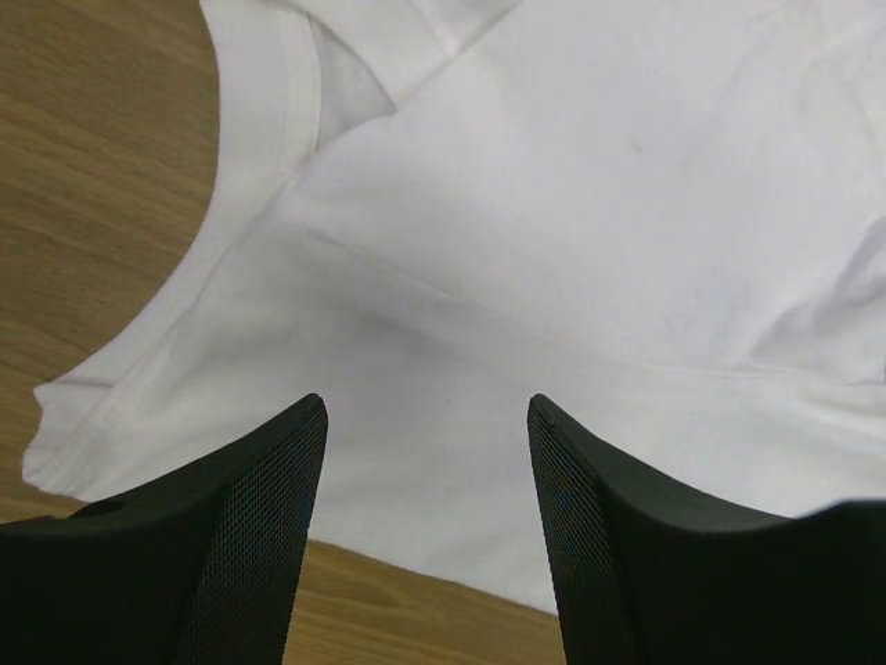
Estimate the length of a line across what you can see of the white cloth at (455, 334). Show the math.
Actual size ≈ 18.6 cm
Endpoints: (455, 63), (455, 579)
Apparent size = 579 - 63 = 516 px
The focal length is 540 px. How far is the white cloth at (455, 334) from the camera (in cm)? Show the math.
Depth = focal length * actual size / apparent size = 540 * 18.6 / 516 = 19.5 cm
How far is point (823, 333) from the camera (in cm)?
20.3
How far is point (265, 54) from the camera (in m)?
0.166
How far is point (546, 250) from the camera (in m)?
0.188
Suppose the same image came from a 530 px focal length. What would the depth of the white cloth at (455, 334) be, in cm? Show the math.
Depth = focal length * actual size / apparent size = 530 * 18.6 / 516 = 19.1 cm
